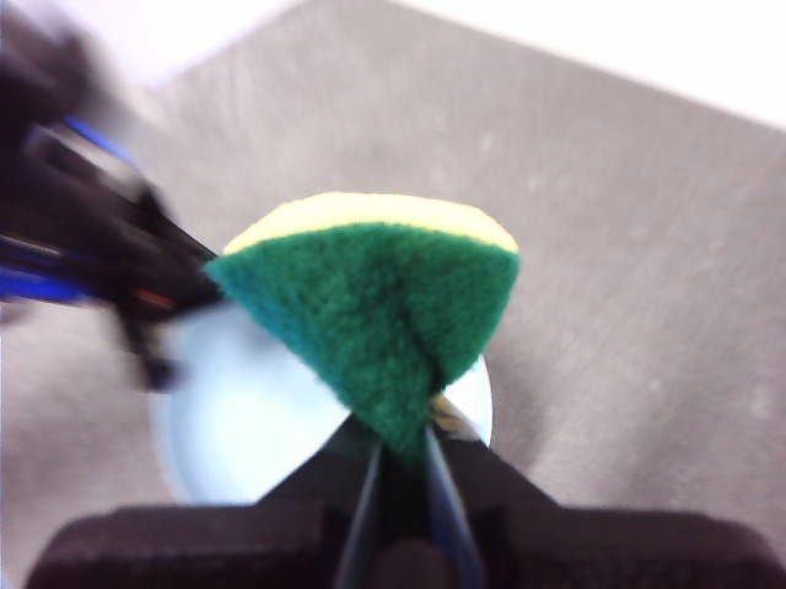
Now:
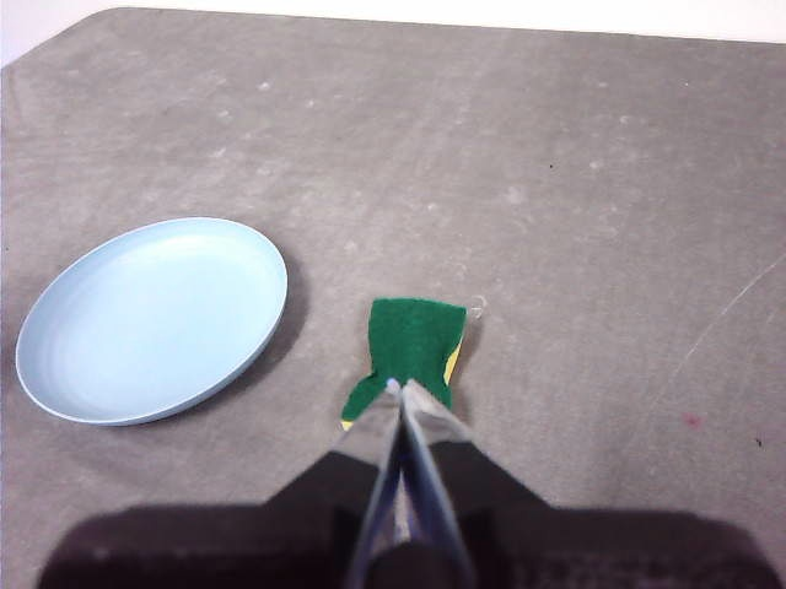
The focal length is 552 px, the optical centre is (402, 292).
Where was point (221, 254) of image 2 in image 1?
hidden
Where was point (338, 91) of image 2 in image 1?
[569, 169]
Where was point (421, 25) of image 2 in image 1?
[684, 91]
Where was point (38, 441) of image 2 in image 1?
hidden
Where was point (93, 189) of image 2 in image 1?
hidden
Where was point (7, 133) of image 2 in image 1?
[224, 134]
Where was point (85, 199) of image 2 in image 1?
hidden
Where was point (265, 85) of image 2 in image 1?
[489, 139]
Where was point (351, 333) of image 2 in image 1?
hidden
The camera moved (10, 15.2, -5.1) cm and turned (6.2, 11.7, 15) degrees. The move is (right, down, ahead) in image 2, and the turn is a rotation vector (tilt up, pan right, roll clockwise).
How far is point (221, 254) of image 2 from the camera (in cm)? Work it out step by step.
Match in image 1: hidden, so can't triangulate
Estimated depth ≈ 47.6 cm
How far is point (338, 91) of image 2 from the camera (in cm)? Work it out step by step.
Match in image 1: (569, 169)
Lens distortion: small
With the camera's turn undone = (569, 169) rotated by (-6.2, -11.7, -15) degrees = (423, 211)
Parallax in y = 211 - 91 = 120 px
Pixels from centre = 211 - 292 = -81 px
Depth = (focal length * move down - pixels from centre * move ahead) / parallax = (552 * 15.2 - (-81) * (-5.1)) / 120 = (8390.4 - 413.1) / 120 = 7977.3 / 120 = 66.5 cm
